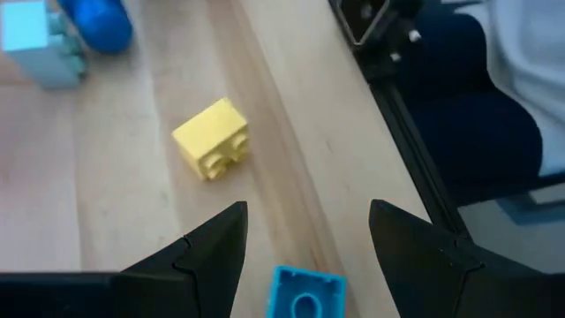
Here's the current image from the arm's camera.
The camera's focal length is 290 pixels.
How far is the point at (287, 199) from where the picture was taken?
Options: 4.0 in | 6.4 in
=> 6.4 in
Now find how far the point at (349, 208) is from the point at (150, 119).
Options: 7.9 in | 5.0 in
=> 5.0 in
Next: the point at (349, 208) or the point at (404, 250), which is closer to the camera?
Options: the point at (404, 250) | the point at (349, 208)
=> the point at (404, 250)
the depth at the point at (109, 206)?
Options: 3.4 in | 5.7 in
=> 5.7 in
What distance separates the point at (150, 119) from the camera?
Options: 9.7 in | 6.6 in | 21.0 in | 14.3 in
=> 6.6 in
